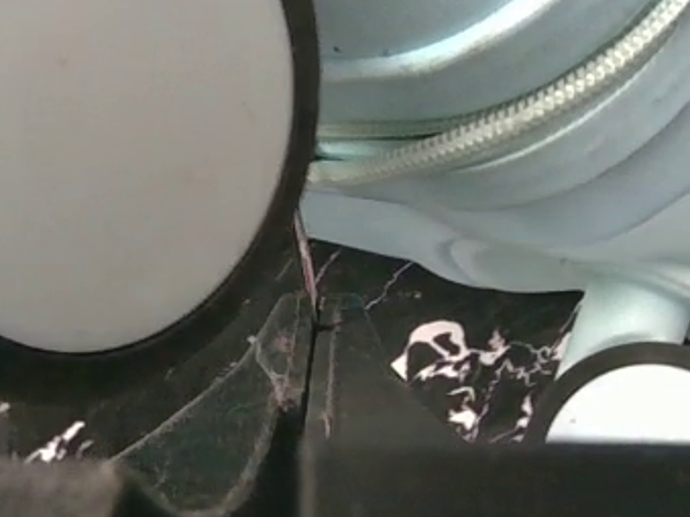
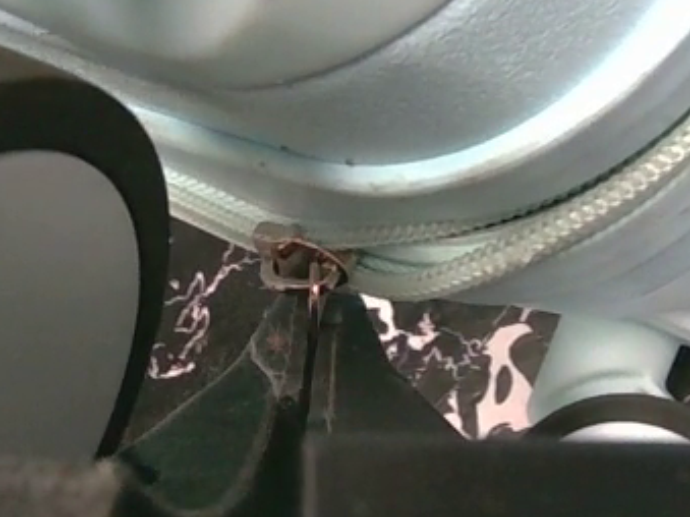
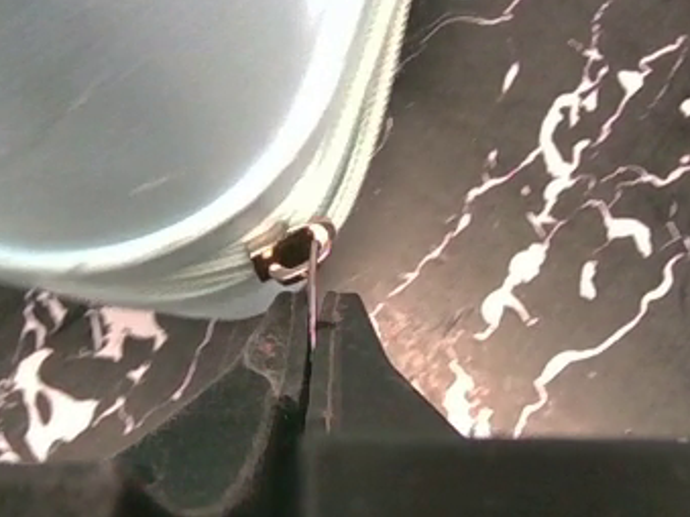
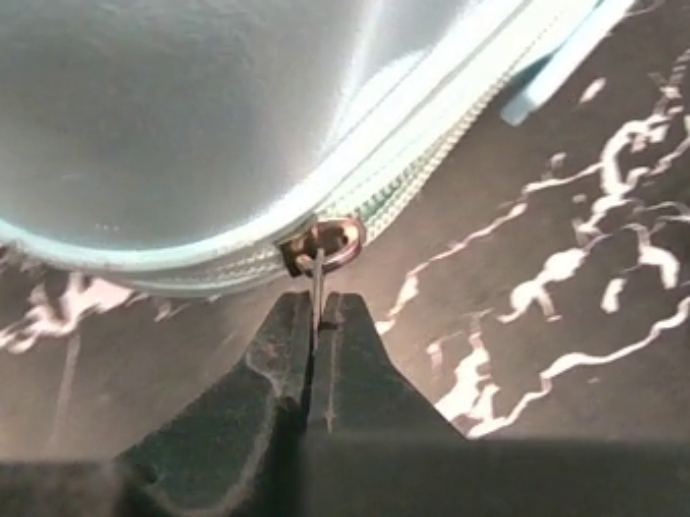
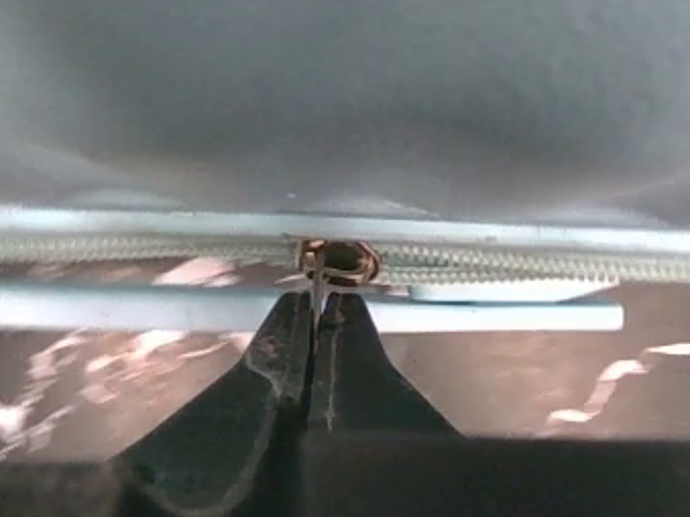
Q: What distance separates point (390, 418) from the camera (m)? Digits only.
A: 0.092
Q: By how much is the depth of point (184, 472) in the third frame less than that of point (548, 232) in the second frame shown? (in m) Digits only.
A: 0.052
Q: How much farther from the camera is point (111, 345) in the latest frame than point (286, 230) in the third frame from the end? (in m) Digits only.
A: 0.140
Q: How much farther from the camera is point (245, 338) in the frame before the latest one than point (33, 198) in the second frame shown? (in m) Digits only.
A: 0.178
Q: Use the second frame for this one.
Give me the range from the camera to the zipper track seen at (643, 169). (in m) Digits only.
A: 0.121
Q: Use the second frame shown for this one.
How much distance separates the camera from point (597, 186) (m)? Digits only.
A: 0.125
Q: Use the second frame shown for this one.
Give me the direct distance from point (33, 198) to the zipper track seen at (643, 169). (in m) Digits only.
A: 0.080
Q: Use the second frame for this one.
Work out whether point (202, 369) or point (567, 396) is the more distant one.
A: point (202, 369)
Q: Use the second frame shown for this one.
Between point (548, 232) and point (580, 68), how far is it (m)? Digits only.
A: 0.027
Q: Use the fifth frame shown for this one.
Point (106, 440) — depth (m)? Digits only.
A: 0.277
